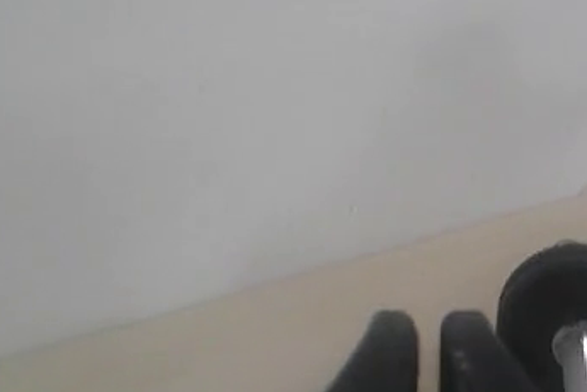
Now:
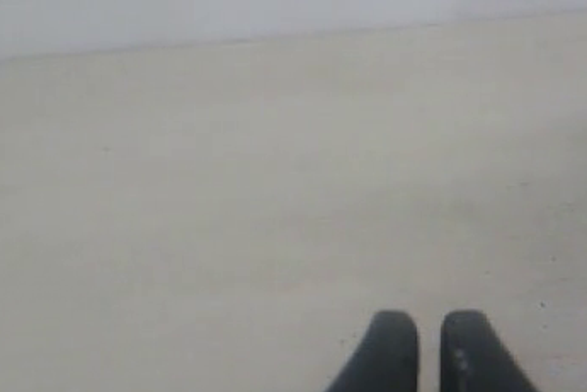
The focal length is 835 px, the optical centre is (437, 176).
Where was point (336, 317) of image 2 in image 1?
out of view
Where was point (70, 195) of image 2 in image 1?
out of view
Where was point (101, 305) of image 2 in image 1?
out of view
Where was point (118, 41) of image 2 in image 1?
out of view
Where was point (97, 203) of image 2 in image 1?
out of view
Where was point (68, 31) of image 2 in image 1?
out of view
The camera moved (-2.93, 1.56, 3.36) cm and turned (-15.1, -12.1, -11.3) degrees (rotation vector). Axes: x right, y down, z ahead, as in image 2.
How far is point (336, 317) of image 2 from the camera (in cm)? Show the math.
Match in image 1: out of view, so can't triangulate
Estimated depth: about 39.3 cm
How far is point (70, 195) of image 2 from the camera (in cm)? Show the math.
Match in image 1: out of view, so can't triangulate
Estimated depth: about 50.4 cm
